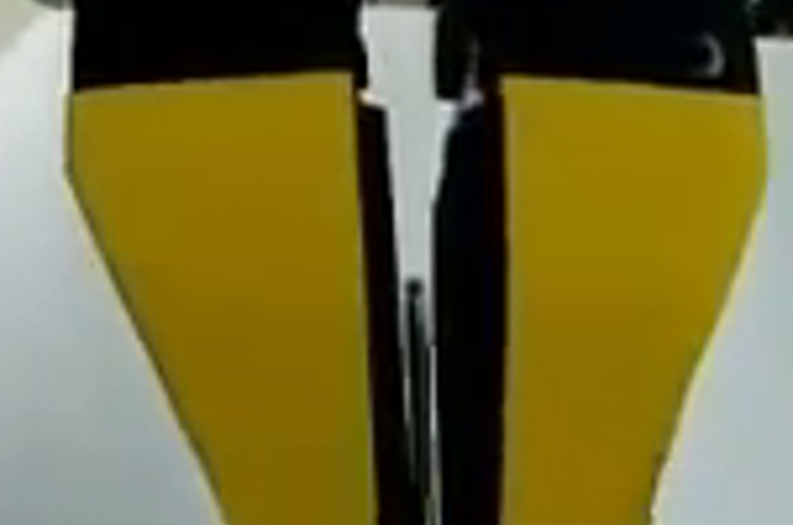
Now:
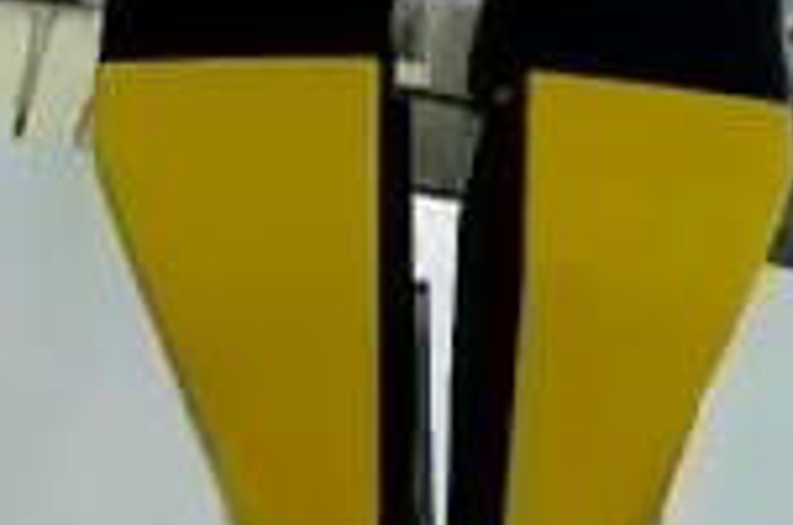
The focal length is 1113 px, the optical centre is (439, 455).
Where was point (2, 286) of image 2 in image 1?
hidden
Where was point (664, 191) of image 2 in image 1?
moved
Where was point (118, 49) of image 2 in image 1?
on the gripper
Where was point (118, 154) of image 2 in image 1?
moved
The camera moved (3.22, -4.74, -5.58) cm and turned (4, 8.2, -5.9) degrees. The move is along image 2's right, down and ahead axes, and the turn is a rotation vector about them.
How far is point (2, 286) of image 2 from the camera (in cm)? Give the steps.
Same point in image 1: hidden, so can't triangulate
Estimated depth ≈ 49.9 cm
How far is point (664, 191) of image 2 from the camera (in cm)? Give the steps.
Same point in image 1: it moved, so can't triangulate
Estimated depth ≈ 7.7 cm
